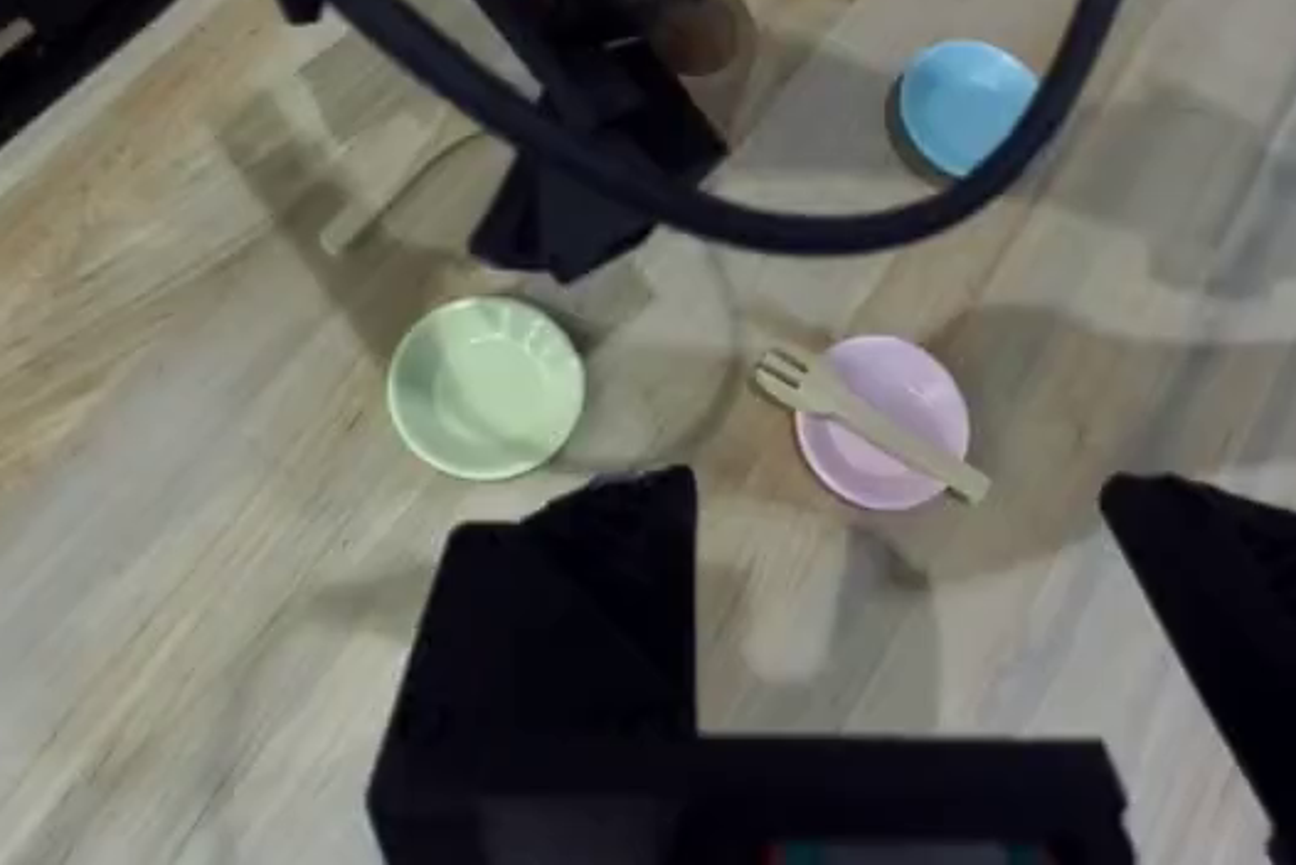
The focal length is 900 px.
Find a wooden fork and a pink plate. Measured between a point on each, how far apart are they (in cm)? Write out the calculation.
Wooden fork: pixel (797, 375), depth ≈ 38.7 cm
Pink plate: pixel (890, 370), depth ≈ 40.5 cm
Gap across the image ≈ 4.4 cm
Depth gap = 40.5 - 38.7 = 1.8 cm
Distance = √(gap across the image² + depth gap²) = √(4.4² + 1.8²) = 4.8 cm
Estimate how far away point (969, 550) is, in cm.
39.8
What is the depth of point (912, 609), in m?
0.387
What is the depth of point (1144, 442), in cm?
42.6
